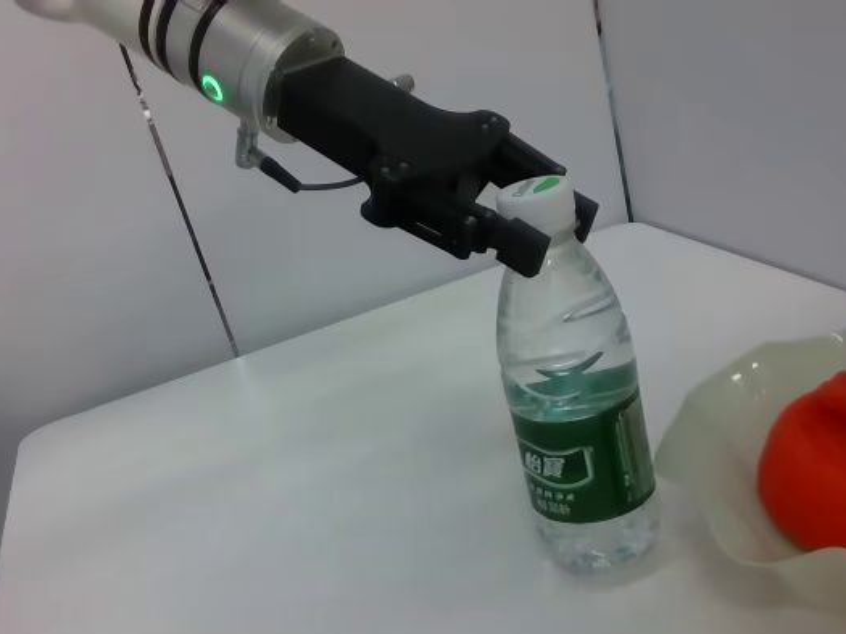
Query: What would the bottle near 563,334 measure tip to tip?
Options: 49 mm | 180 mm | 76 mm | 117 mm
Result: 180 mm
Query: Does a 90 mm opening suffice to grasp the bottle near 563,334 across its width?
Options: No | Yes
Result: Yes
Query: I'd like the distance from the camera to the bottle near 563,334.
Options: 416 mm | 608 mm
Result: 416 mm
